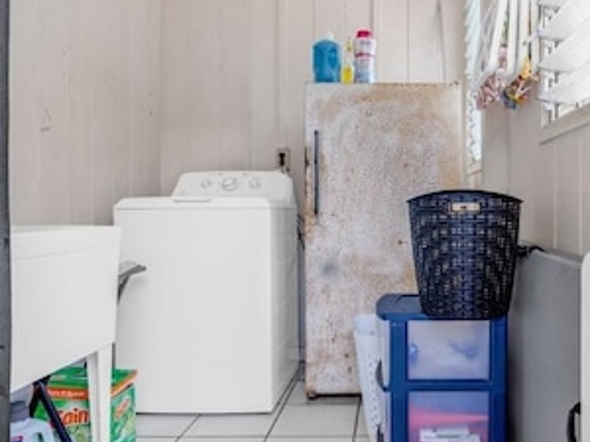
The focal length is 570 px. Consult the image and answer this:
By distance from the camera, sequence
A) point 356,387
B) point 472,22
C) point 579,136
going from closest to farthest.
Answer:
point 579,136
point 472,22
point 356,387

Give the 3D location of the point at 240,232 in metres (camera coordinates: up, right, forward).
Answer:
(-0.06, -0.22, 2.61)

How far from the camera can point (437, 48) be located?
342cm

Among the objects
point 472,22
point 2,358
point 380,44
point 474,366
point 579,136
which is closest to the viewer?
point 2,358

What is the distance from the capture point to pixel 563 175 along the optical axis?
4.40ft

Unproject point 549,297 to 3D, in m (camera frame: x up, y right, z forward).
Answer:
(-0.18, 0.59, 1.22)

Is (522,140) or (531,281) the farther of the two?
(522,140)

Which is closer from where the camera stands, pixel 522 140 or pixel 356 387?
pixel 522 140

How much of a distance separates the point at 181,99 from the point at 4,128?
263 cm

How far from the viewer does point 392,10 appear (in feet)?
11.3

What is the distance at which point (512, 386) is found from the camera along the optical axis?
5.14ft

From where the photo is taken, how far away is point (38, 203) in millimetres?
2373

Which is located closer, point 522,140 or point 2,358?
point 2,358

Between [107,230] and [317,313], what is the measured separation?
4.29 feet

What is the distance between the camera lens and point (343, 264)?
2792mm

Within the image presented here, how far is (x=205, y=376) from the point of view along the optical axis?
2610 mm

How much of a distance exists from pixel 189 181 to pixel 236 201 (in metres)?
0.81

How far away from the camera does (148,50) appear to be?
3.48m

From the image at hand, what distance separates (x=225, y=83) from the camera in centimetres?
358

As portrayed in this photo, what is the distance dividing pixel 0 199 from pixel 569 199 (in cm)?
117

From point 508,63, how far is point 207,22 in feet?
8.27

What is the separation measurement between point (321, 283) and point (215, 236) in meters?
0.57

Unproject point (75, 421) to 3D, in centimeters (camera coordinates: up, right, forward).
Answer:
(-70, -73, 207)
